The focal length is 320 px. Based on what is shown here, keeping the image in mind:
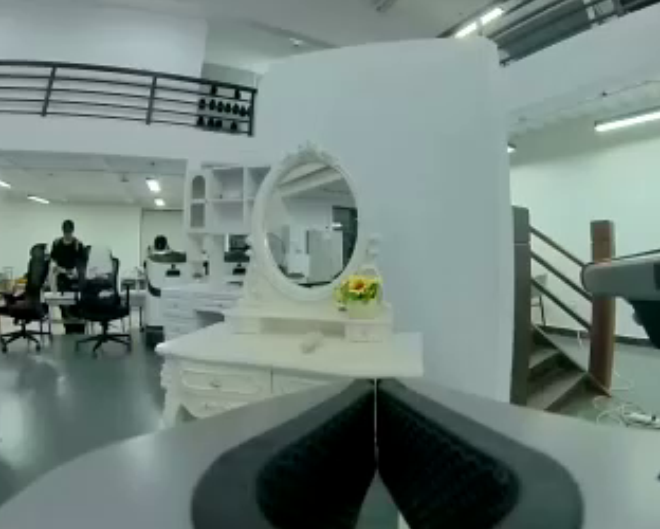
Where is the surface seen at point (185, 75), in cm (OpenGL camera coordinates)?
(-227.0, 278.8, -419.6)

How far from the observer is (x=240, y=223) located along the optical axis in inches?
119.71

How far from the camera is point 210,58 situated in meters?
4.590

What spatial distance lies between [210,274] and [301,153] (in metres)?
2.237

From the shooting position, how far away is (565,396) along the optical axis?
5.728ft

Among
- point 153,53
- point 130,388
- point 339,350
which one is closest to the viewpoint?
point 339,350

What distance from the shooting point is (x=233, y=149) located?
4479 millimetres

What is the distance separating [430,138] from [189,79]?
171.90 inches

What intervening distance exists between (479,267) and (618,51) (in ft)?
8.250

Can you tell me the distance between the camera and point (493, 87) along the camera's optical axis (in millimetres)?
1104

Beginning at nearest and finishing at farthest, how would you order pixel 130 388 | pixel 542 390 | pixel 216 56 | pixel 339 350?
1. pixel 339 350
2. pixel 542 390
3. pixel 130 388
4. pixel 216 56

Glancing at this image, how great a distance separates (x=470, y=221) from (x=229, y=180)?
8.096 ft

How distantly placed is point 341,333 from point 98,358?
10.034 ft

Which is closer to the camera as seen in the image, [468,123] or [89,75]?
[468,123]

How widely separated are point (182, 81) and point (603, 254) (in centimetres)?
547.5

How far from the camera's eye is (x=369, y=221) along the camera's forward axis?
133.1 centimetres

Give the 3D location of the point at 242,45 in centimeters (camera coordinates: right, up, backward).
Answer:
(-163.1, 375.3, -478.0)

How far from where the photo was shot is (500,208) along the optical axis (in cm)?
111.9

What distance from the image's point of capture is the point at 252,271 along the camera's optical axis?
4.882ft

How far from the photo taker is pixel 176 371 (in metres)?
1.159

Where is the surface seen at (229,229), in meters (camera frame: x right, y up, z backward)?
(-0.978, 0.327, -3.062)

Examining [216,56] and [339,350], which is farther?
[216,56]
